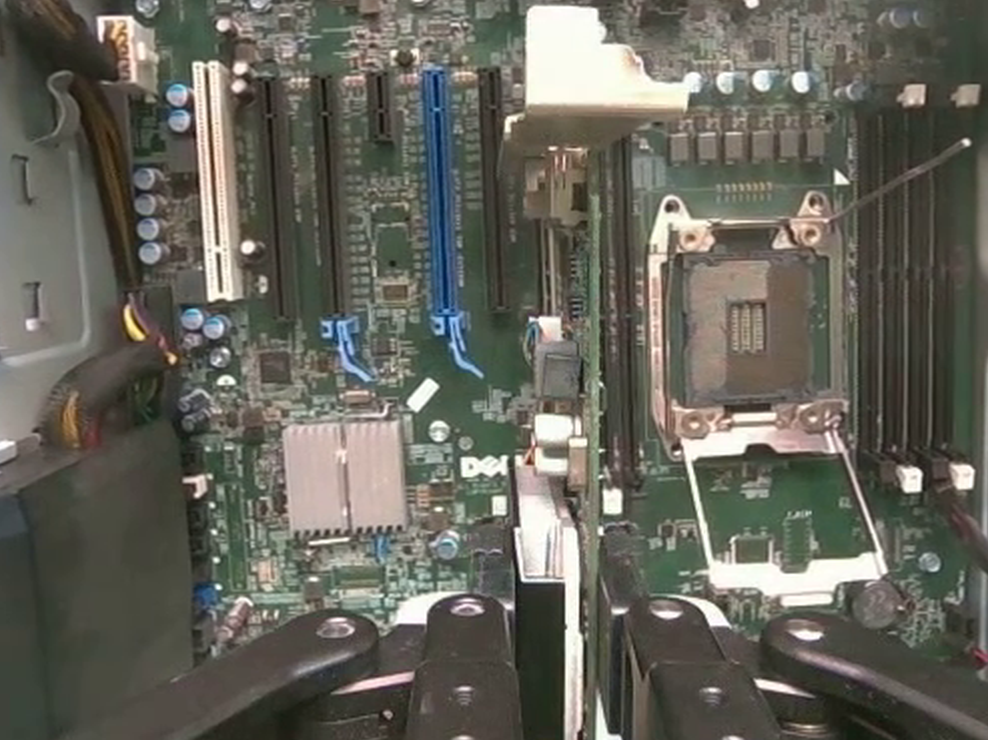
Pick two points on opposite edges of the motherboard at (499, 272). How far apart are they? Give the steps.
Actual size ~ 31.3 cm
Edges: (145, 279), (955, 265)
Size in the image = sqrt((955 - 145)**2 + (279 - 265)**2) = 810 px
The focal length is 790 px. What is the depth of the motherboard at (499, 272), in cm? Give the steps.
Depth = focal length * actual size / size in the image = 790 * 31.3 / 810 = 30.5 cm
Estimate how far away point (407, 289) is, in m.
0.302
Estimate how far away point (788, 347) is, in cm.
30.7
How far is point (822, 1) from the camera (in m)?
0.298
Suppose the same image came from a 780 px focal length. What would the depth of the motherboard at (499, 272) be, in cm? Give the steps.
Depth = focal length * actual size / size in the image = 780 * 31.3 / 810 = 30.1 cm
